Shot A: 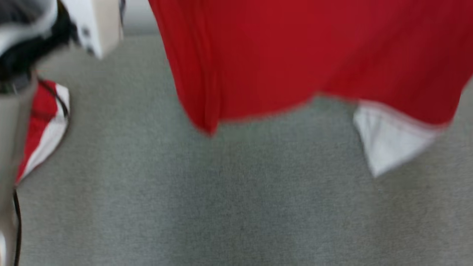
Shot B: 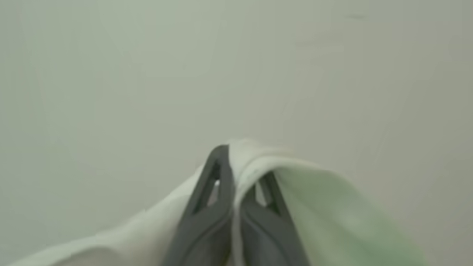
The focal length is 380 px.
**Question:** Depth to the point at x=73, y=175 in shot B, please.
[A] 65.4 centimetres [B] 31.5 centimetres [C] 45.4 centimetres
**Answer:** C

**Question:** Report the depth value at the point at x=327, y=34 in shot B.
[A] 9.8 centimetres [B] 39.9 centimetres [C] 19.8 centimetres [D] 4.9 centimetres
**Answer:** B

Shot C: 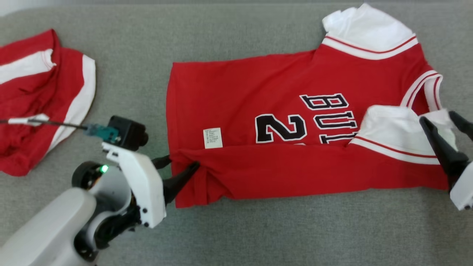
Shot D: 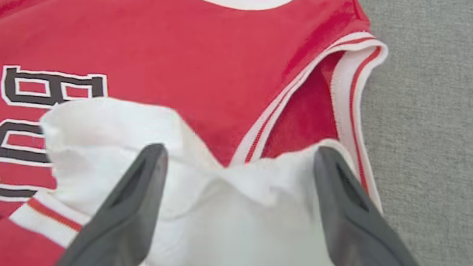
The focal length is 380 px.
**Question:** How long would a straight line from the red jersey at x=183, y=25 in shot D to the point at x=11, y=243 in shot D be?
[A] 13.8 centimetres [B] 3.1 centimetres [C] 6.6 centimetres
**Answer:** A

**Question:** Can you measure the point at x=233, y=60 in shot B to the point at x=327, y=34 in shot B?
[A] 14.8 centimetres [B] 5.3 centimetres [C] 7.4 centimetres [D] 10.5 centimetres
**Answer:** D

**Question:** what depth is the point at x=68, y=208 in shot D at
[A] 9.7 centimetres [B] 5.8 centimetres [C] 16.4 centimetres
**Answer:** C

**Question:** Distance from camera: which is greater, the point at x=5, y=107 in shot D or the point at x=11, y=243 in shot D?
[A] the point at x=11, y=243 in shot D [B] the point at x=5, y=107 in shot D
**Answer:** B

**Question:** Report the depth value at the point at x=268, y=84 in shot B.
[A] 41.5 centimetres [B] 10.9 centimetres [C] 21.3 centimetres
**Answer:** A

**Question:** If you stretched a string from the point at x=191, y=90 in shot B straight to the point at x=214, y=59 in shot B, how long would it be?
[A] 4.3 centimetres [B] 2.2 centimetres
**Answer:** A

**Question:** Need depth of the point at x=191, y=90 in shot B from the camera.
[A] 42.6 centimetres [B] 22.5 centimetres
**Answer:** A

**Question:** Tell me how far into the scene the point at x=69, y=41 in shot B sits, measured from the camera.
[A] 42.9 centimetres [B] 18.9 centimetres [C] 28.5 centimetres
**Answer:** A

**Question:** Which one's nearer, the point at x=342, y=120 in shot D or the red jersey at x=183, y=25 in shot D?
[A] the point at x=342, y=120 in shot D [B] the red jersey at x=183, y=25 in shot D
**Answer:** A

